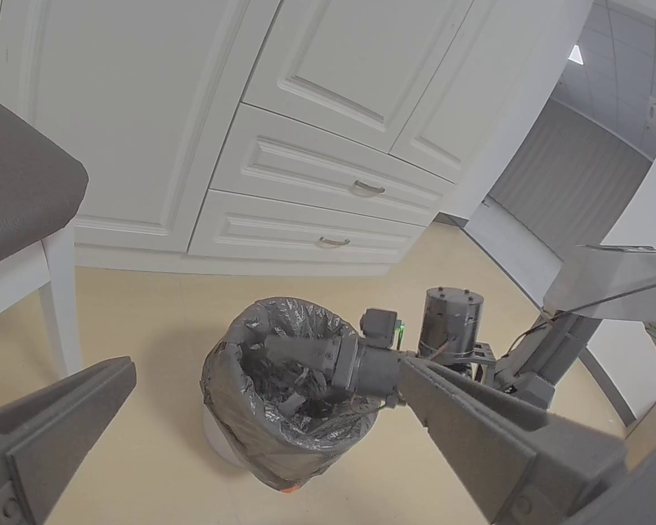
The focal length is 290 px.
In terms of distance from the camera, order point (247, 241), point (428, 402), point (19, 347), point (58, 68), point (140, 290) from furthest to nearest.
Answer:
point (247, 241)
point (140, 290)
point (19, 347)
point (58, 68)
point (428, 402)

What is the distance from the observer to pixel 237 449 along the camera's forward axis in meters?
0.35

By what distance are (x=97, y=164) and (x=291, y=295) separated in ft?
1.97

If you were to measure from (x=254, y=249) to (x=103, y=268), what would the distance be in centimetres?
37.1

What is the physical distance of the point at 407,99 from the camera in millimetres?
602

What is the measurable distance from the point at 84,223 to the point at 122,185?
0.12 m

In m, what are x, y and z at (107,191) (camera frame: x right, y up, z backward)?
(-0.394, 0.120, -0.418)

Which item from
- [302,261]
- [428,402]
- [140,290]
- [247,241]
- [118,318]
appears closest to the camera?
[428,402]

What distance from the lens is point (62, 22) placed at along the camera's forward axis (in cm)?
19.9

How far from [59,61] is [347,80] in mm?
497

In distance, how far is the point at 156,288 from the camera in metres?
0.60

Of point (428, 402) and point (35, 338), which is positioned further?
point (35, 338)

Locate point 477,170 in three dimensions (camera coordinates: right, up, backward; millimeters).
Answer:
(1162, 658, -2088)

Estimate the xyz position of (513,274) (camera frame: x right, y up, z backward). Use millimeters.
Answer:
(1586, -141, -2358)

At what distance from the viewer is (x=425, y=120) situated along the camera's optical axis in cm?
67.8

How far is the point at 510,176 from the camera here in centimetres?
464.3

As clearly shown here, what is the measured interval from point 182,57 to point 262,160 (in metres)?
0.25

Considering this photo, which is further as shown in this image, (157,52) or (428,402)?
(157,52)

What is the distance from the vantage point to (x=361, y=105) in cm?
55.5

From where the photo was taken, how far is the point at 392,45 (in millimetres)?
483

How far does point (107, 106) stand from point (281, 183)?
1.230ft

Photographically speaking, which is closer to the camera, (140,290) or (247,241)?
(140,290)

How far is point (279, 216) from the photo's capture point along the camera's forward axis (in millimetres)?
676
